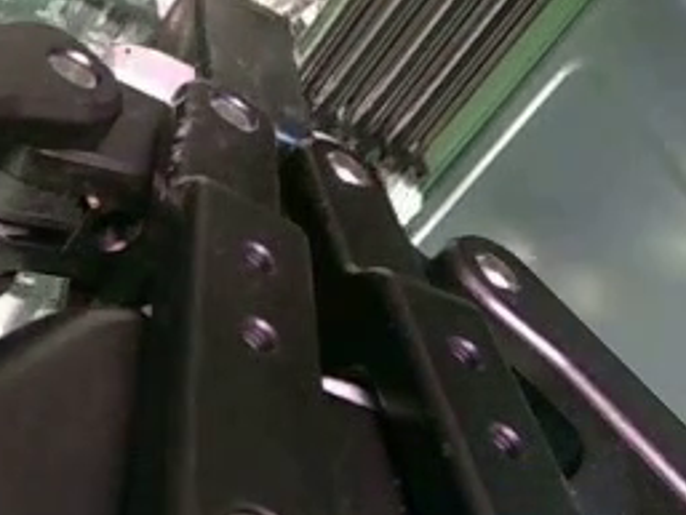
estimated 3D distance, point column 180, row 132 to point column 81, row 198	13 millimetres
point column 180, row 132 camera depth	115 millimetres
depth of point column 265, row 28	158 millimetres
